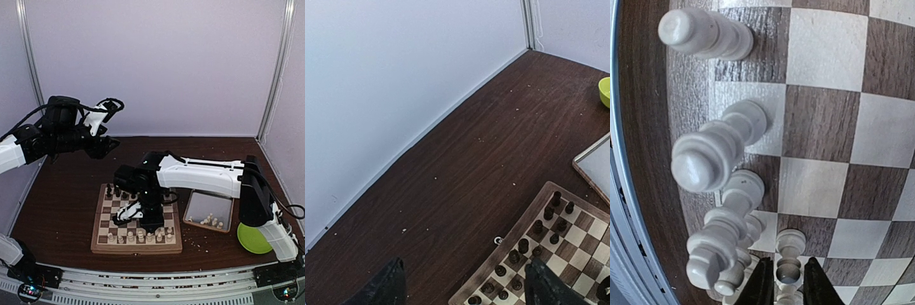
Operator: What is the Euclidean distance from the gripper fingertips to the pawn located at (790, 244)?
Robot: I'd put it at 0.012 meters.
